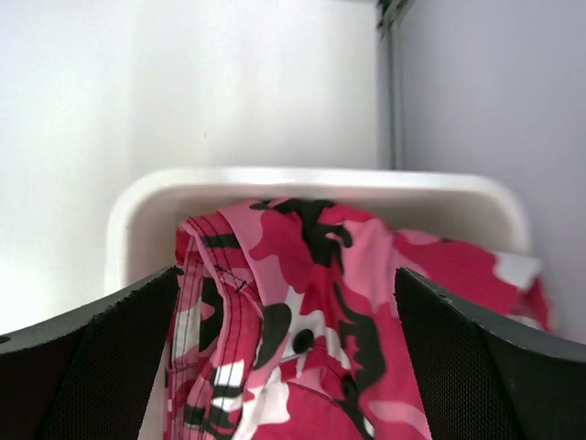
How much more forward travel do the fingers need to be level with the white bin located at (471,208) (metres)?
The white bin located at (471,208): 0.097 m.
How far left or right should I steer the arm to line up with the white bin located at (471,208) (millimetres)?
Just about 136 mm to the right.
